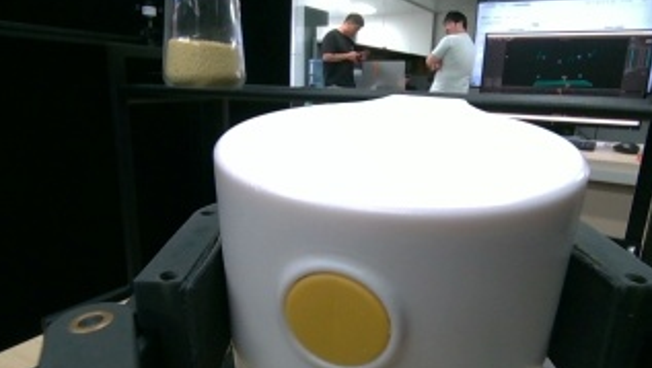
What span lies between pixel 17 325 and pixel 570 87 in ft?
6.943

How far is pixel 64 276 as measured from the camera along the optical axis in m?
1.260

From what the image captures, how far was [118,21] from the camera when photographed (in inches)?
51.25

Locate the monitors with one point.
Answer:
[576, 40]

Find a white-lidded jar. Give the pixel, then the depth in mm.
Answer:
(400, 262), 51 mm

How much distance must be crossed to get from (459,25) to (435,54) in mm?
318

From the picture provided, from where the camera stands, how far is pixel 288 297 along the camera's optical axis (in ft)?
0.191

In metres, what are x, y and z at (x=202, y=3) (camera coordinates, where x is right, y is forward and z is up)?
(-0.091, 0.337, 0.134)

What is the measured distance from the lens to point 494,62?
198.5cm

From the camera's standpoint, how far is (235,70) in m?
0.352

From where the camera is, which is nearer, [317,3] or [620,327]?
[620,327]

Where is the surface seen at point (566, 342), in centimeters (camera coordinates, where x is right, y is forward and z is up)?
(4.2, 7.6, -2.8)

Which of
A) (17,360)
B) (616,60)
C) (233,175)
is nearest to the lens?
(233,175)

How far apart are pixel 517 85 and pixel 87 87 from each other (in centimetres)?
164.0

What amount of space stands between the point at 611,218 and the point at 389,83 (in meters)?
3.672

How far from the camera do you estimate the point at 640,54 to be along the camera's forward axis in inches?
70.29

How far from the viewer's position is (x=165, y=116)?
4.488 ft

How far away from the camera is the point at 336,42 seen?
463.0cm

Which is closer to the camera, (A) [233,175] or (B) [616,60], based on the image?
(A) [233,175]
